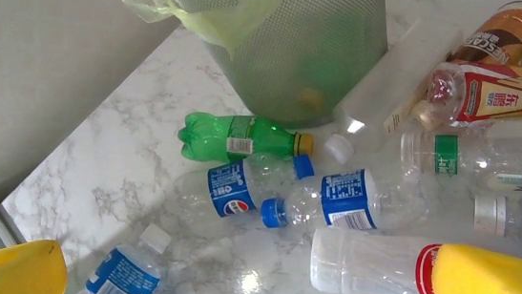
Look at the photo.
### Two claims: the white bottle at pixel column 371, row 262 is to the left of the green bottle at pixel column 242, row 138, or the white bottle at pixel column 371, row 262 is to the right of the green bottle at pixel column 242, row 138, from the camera's view. Which direction appears in the false claim: right or left?
left

### If the white bottle at pixel column 371, row 262 had to be moved to sit on the centre marker, should it go left or right?
left

### Suppose a radar at the camera lens pinged once. Would the echo off the green bottle at pixel column 242, row 138 arrive before the echo off the white bottle at pixel column 371, row 262?
no

### Suppose the photo is turned upside down. Does the green bottle at pixel column 242, row 138 end up nearer the bottom than the Pepsi bottle at pixel column 238, row 191?
yes

